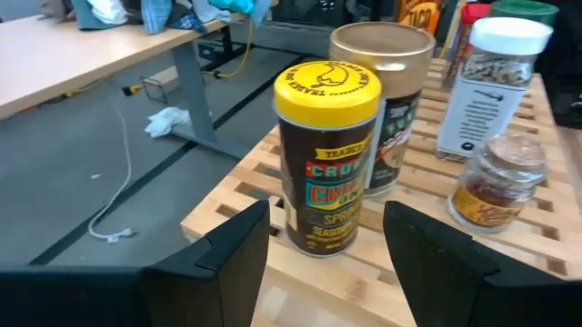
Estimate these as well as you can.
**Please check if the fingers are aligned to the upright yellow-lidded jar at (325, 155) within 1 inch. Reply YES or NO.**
YES

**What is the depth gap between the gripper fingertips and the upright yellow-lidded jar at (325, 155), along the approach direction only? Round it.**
0.04 meters

